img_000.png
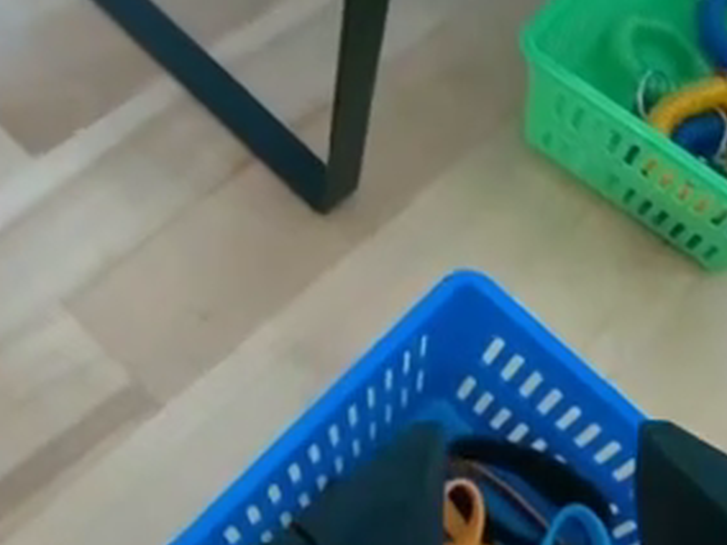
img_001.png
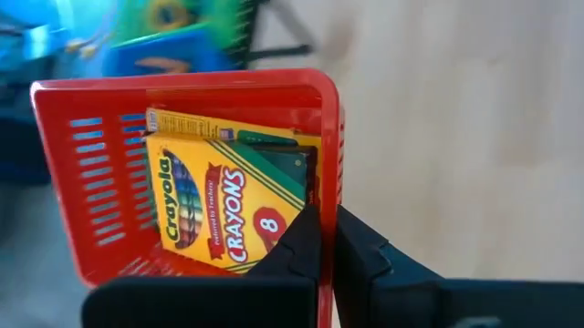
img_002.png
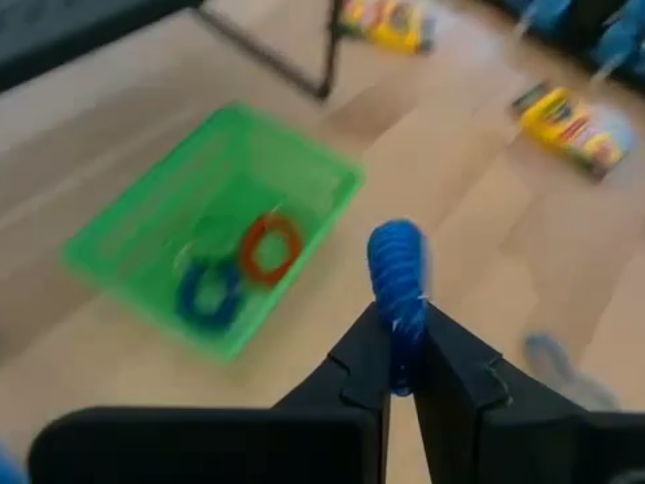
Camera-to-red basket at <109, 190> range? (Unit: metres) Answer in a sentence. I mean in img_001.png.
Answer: Judging by eye, the red basket at <109, 190> is 0.177 m from the camera.
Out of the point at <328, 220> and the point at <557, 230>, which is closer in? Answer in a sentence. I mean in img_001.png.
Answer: In the comparison between the point at <328, 220> and the point at <557, 230>, the closer to the camera is the point at <328, 220>.
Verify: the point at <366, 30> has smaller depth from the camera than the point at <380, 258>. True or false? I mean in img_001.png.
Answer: False
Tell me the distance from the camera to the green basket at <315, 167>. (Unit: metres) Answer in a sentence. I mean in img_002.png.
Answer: The camera is separated from the green basket at <315, 167> by 0.308 m.
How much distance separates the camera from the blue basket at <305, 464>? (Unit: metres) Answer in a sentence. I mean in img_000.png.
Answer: The blue basket at <305, 464> has a depth from the camera of 0.214 m.
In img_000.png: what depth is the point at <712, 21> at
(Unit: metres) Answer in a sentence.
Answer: Measured from the camera, the point at <712, 21> is 0.321 m away.
